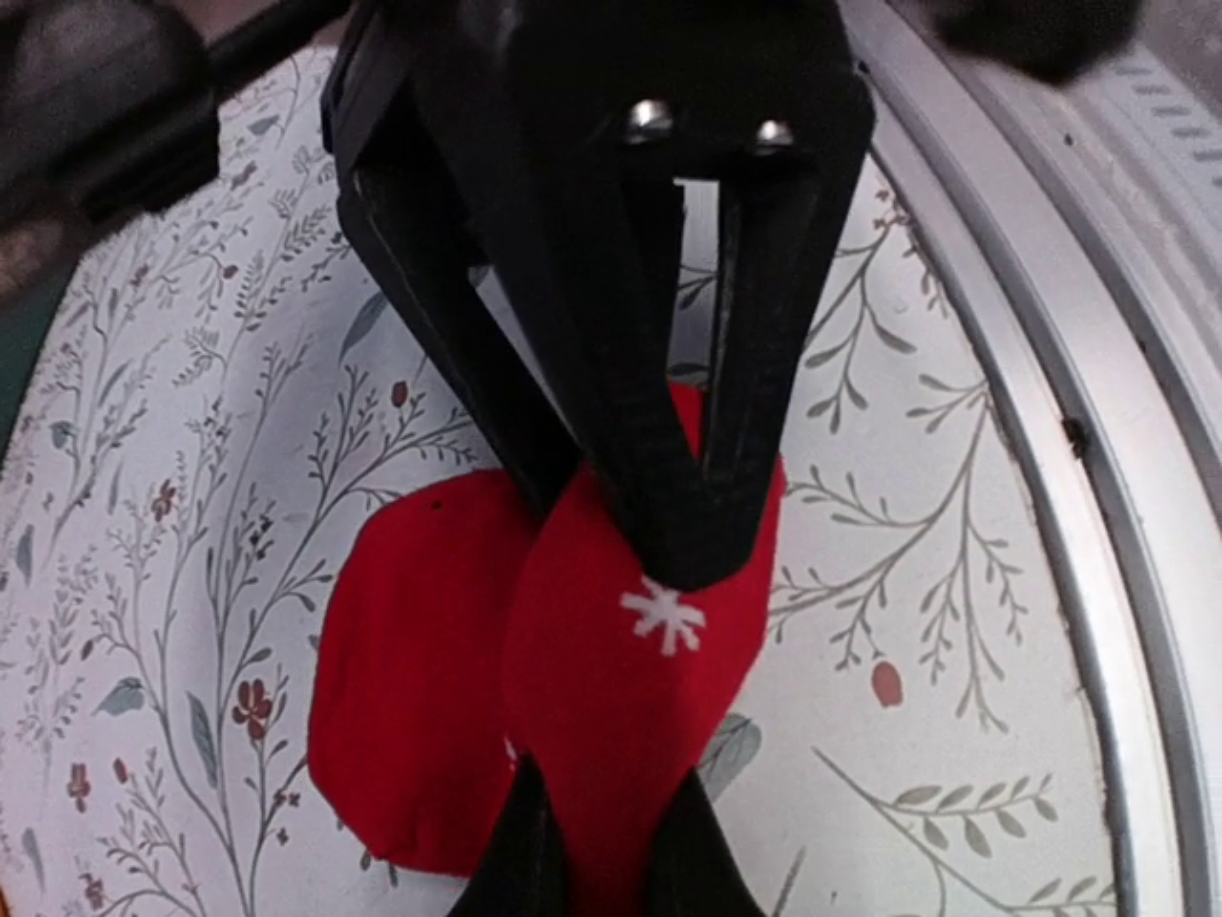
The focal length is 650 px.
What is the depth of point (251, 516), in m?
0.17
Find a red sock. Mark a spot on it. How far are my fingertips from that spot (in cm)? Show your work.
Where the fingertips would meet: pixel (607, 778), depth ≈ 9.4 cm
Red sock: pixel (625, 669), depth ≈ 7.9 cm
Ahead = object depth - fingertip depth = 7.9 - 9.4 = -1.5 cm
Right of the fingertips ≈ 0.2 cm
Down from the fingertips ≈ -2.4 cm
Distance = √(ahead² + right² + down²) = √((-1.5)² + 0.2² + (-2.4)²) = 2.8 cm
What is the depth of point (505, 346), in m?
0.11
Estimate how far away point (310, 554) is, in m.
0.15
